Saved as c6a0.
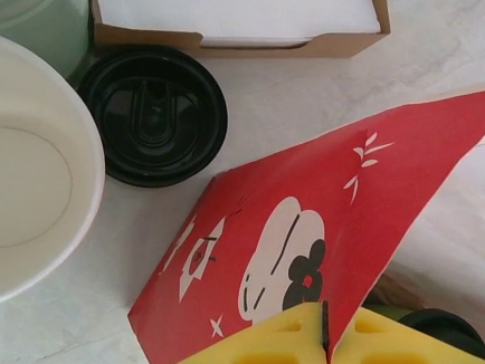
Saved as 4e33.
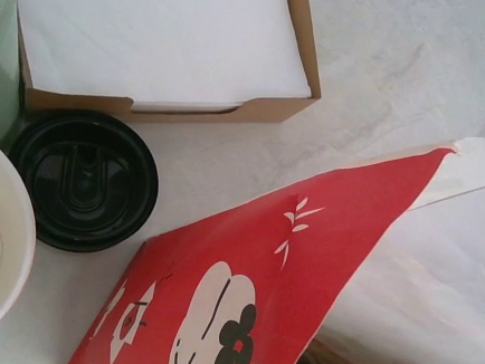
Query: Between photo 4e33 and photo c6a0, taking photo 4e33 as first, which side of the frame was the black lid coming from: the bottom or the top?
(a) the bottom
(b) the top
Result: a
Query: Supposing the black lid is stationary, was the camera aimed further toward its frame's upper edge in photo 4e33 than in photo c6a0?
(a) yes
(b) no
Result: a
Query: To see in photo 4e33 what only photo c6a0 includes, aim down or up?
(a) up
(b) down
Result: b
